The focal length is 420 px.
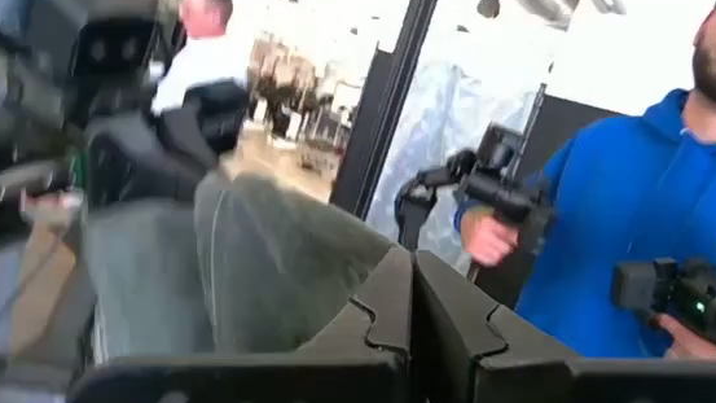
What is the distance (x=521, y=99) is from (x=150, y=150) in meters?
2.37

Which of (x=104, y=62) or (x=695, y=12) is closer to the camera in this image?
(x=104, y=62)

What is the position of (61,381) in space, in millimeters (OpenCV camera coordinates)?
(-308, 187, 451)

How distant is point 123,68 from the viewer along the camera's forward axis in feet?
0.81

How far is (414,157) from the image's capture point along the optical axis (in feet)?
8.71

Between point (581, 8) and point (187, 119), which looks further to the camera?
point (581, 8)

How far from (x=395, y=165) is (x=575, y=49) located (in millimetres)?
1786

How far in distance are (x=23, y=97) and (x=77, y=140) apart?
4.0cm

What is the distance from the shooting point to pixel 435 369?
8.0 cm

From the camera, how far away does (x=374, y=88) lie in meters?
2.61

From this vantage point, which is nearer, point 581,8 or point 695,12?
point 695,12

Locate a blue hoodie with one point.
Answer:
[637,248]

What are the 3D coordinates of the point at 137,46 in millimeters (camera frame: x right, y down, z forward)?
(-125, -88, 243)

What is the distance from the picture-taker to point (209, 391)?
0.04m

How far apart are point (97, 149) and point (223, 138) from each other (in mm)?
102

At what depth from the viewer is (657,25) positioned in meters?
2.79

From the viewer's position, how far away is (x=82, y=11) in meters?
0.22

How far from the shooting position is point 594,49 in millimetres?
3050
